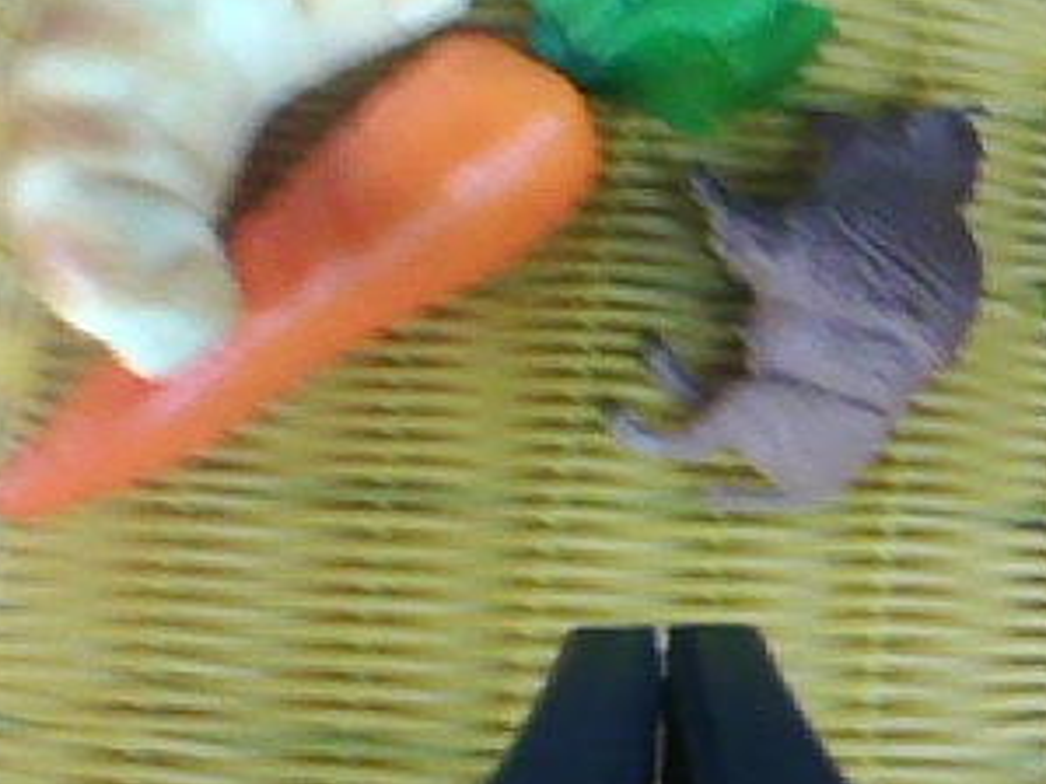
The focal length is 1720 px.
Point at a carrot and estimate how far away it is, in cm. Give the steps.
Pixel: (467, 155)
Edge pixels: (67, 507), (559, 76)
Apparent size = sqrt((559 - 67)**2 + (507 - 76)**2) = 654 px
True size ~ 12.9 cm
Distance from the camera = focal length * true size / apparent size = 1720 * 12.9 / 654 = 33.9 cm
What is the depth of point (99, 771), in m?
0.337
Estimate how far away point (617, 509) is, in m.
0.350
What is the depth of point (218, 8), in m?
0.339
